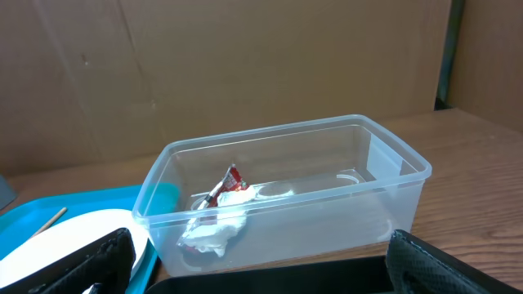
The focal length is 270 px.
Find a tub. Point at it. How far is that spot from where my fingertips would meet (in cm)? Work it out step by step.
Where the fingertips would meet: at (258, 243), depth ≈ 9.5 cm
Tub: at (328, 180), depth ≈ 43.9 cm
Ahead = object depth - fingertip depth = 43.9 - 9.5 = 34.4 cm
Right of the fingertips ≈ 11.4 cm
Down from the fingertips ≈ 2.2 cm
Straight-line distance = √(ahead² + right² + down²) = √(34.4² + 11.4² + 2.2²) = 36.3 cm
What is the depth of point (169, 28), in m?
0.52
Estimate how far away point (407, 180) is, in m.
0.26
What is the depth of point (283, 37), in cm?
54.4
